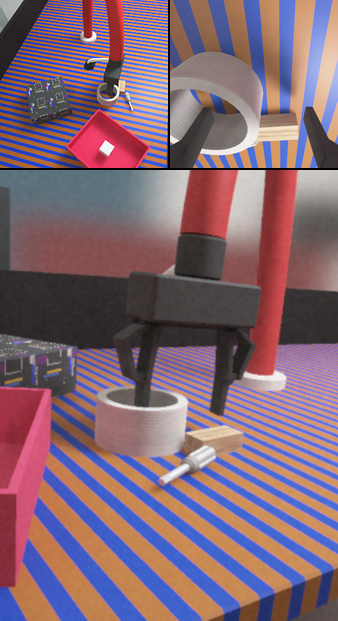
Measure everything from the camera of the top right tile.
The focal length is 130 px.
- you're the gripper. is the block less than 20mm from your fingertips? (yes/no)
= no
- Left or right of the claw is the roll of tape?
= left
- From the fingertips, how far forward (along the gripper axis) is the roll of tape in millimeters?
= 12
